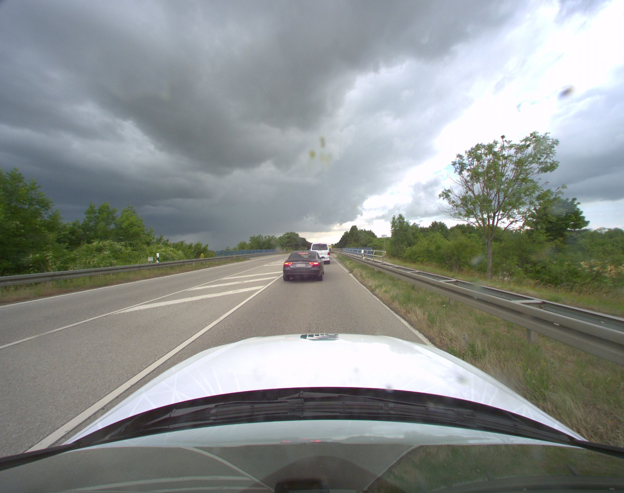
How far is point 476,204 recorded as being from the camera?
9.96 metres

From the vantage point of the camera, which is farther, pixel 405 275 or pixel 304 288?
pixel 304 288

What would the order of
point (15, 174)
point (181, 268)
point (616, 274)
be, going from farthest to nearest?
1. point (181, 268)
2. point (15, 174)
3. point (616, 274)

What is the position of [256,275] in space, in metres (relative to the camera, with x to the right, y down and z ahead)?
(-3.38, 1.70, 13.11)

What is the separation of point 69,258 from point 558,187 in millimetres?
22679

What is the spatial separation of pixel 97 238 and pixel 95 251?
2019 mm

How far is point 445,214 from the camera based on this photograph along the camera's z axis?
37.6ft

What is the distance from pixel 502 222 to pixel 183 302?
1311 cm

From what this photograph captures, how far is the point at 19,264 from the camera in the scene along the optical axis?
33.0ft

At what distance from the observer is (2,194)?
9385mm

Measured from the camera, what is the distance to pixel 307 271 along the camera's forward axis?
9970mm

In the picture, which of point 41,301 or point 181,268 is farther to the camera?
point 181,268

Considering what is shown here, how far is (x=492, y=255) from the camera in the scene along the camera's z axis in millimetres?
10907

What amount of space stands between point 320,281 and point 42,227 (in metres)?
12.9

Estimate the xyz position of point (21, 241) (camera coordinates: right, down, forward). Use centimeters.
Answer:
(-1247, -16, 988)

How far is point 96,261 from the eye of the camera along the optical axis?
13009 millimetres

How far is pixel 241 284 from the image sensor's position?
1014cm

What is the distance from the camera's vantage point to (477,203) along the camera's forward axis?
33.4 feet

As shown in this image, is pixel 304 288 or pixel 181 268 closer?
pixel 304 288

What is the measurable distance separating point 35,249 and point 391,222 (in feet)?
85.0

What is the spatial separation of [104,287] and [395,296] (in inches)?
451

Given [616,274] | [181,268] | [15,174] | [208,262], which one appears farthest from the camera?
[208,262]

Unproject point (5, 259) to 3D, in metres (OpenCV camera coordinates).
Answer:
(-13.76, 0.65, 10.34)
